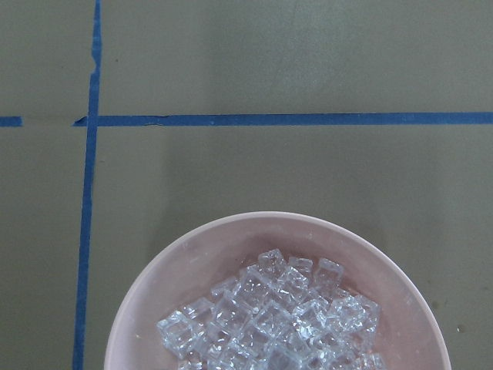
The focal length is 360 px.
Operator: Planning a pinch grasp: is the ice seen at (327,275) narrower than the 0.38 inches finger gap?
Robot: No
